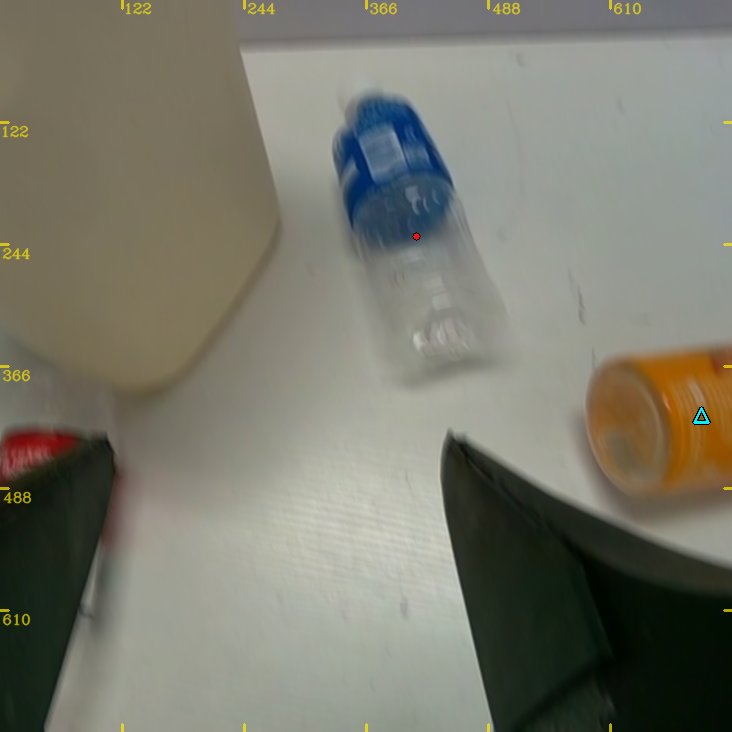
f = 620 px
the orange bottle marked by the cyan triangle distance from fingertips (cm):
19.8
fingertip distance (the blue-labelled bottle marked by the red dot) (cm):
25.6
